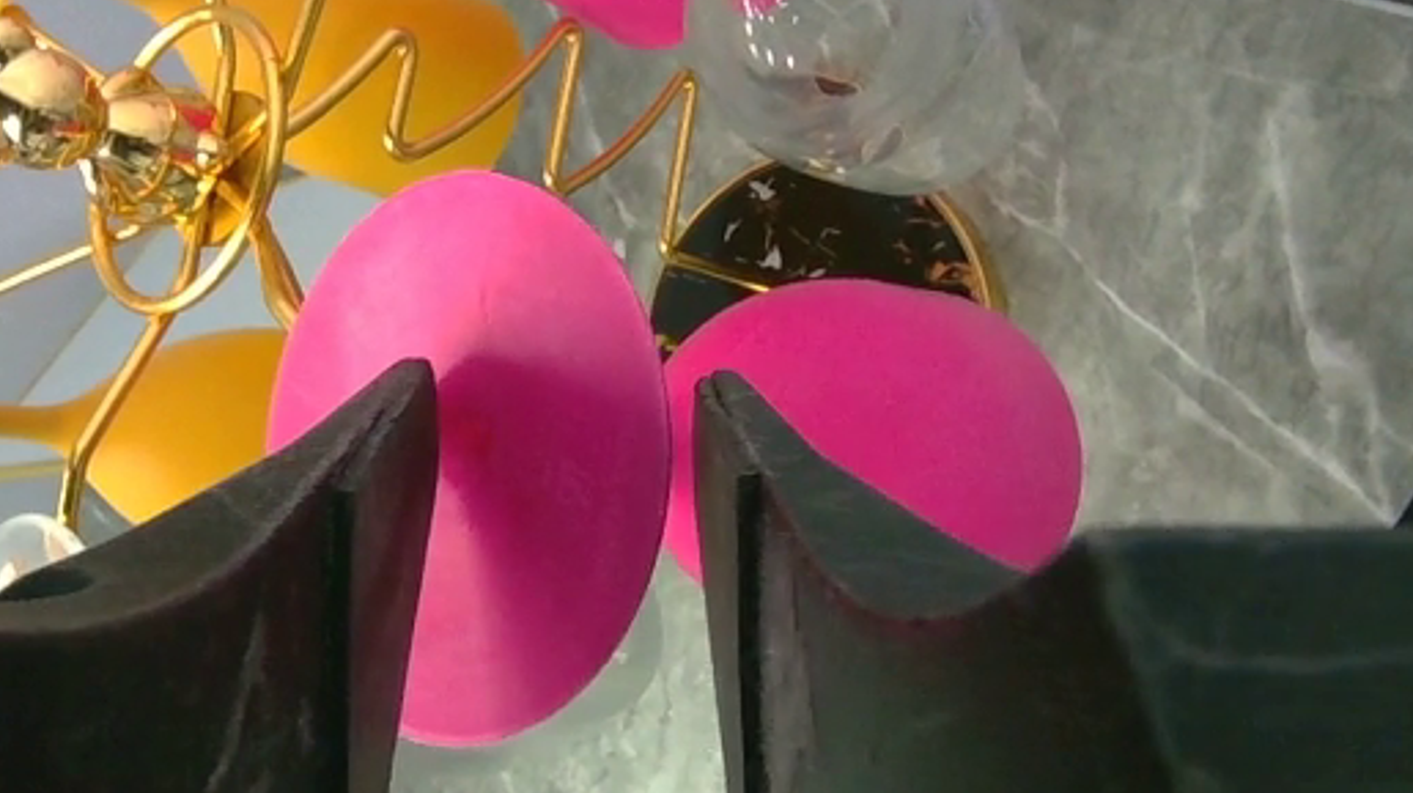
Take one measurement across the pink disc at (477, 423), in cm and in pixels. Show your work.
Physical size ≈ 7.1 cm
Endpoints: (378, 210), (595, 675)
Size in pixels = √((595 - 378)² + (675 - 210)²) = 513 px
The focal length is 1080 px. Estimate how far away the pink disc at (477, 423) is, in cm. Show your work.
Depth = focal length · physical size / size in pixels = 1080 · 7.1 / 513 = 14.9 cm
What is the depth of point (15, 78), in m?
0.20
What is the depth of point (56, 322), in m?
0.75
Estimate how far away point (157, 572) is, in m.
0.08
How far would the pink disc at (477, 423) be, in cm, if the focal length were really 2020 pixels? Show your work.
Depth = focal length · physical size / size in pixels = 2020 · 7.1 / 513 = 28.0 cm
